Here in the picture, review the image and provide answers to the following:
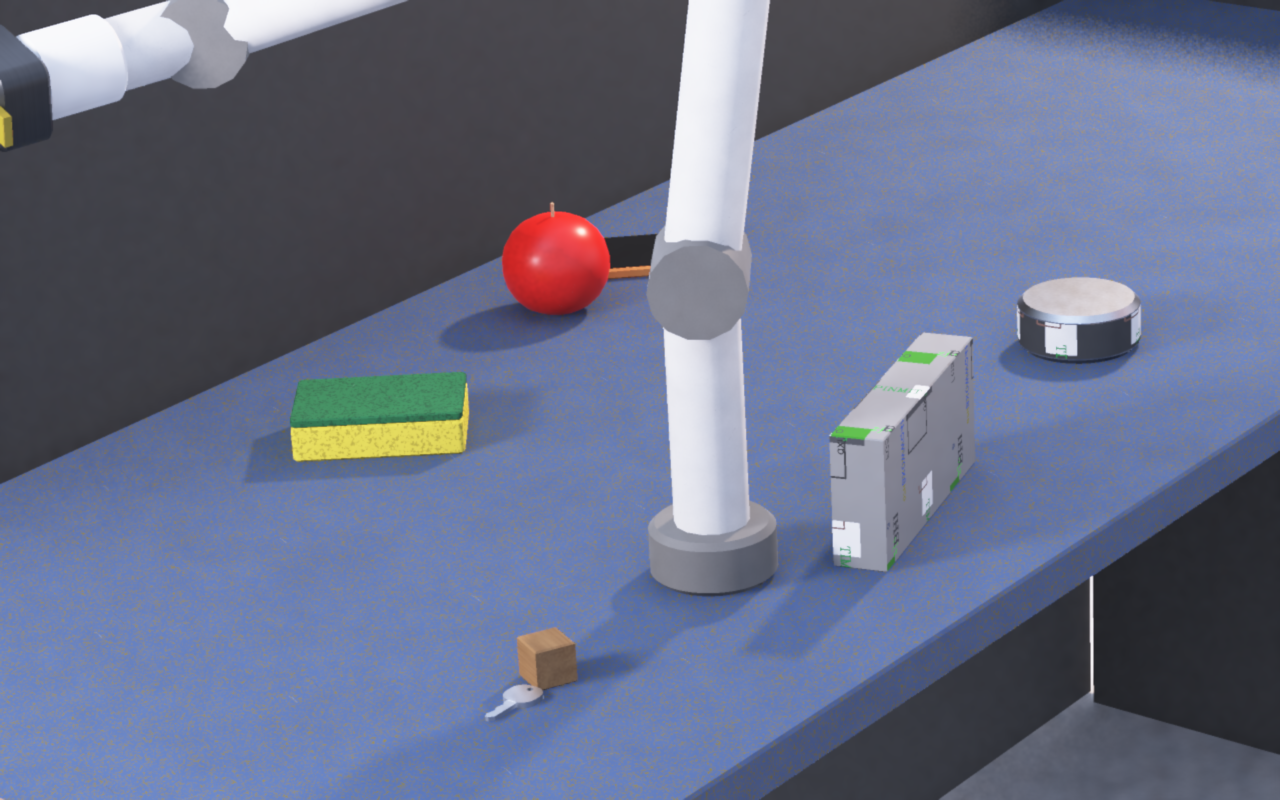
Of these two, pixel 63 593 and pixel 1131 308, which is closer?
pixel 63 593

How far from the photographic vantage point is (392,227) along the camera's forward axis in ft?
8.95

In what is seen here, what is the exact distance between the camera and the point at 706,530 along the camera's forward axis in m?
2.20

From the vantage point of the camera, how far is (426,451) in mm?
2429

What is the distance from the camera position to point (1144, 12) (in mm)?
3311

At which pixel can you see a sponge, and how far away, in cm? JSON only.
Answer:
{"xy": [380, 417], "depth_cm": 242.0}

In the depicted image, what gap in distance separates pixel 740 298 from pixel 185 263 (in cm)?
57.0

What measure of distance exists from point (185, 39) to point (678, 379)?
0.38 metres

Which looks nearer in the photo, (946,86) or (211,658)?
(211,658)

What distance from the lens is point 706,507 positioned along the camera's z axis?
86.48 inches

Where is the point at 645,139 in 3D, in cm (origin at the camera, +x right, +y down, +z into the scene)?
(0.4, -20.9, 295.0)

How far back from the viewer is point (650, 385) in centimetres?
252.8

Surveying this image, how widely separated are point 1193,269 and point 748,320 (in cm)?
33.3

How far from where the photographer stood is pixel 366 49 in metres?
2.67

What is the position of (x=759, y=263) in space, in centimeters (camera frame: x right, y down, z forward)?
(8.9, -10.2, 274.6)

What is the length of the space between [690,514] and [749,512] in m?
0.04

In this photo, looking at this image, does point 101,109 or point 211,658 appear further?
point 101,109

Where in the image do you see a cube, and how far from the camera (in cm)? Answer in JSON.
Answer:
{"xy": [547, 658], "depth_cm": 209.2}

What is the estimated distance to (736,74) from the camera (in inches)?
82.53
